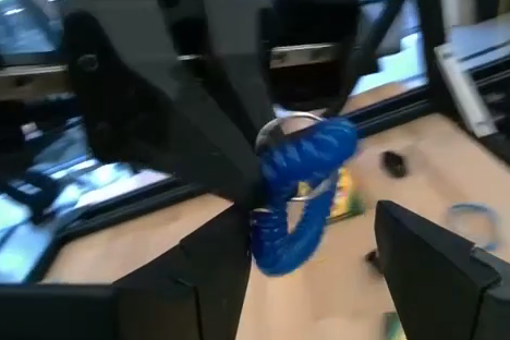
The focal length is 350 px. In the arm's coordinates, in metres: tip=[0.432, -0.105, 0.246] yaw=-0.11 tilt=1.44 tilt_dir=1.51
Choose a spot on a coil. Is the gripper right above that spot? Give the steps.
Coil: at (298, 191)
Spot straight below the gripper: (313, 216)
Gap right in the picture ≈ -0.001 m
Gap up in the picture ≈ -0.010 m, ignoring height (the point only appears above the landing spot because of the viewpoint)
Picture right, in the arm's axes = (cos(yaw), sin(yaw)) = (cos(-0.11), sin(-0.11)) = (0.994, -0.110)
Picture up, in the arm's axes = (-sin(yaw), cos(yaw)) = (0.110, 0.994)
Move = gap right · picture right + gap up · picture up = -0.001 · (0.994, -0.110) + (-0.010) · (0.110, 0.994) = (-0.002, -0.010) m
Target = tip + move = (0.432, -0.105) + (-0.002, -0.010) = (0.430, -0.115) m
Distance to move = √((-0.002)² + (-0.010)²) = 0.010 m
Lined up (within 0.02 m)? 0.010 < 0.02, so yes
